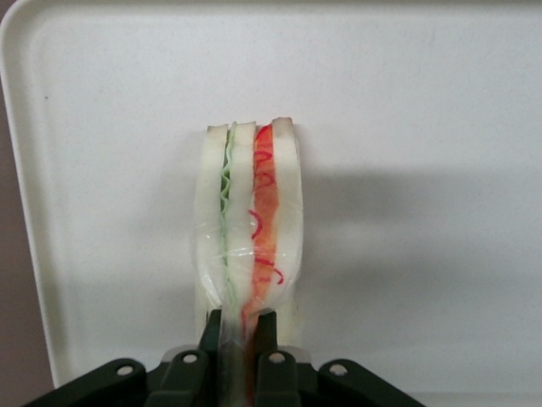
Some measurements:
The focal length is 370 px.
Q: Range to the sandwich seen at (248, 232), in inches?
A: I'd estimate 6.4in.
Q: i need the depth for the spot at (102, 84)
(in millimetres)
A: Approximately 208mm.
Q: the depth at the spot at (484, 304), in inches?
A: Close to 9.2in.
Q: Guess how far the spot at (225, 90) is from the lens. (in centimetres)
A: It's roughly 20.8cm from the lens.
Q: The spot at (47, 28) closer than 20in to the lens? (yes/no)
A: yes
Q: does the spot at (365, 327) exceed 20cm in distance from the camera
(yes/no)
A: yes
